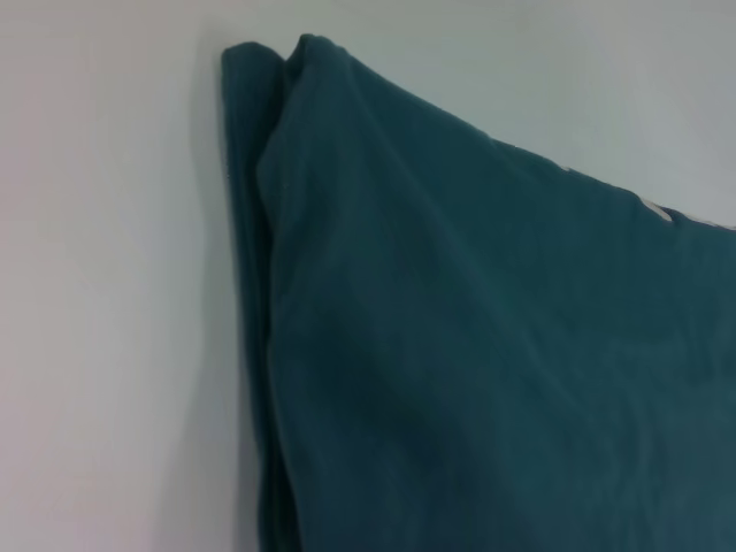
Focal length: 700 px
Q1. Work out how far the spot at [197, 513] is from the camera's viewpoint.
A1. 0.192 m

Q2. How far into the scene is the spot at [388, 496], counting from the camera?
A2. 0.219 m

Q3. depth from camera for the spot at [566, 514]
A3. 0.260 m

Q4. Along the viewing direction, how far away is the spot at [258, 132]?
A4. 0.270 m

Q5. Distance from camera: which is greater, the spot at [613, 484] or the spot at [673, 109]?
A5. The spot at [673, 109]

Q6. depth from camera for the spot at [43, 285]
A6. 0.197 m

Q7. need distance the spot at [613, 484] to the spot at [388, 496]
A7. 0.117 m

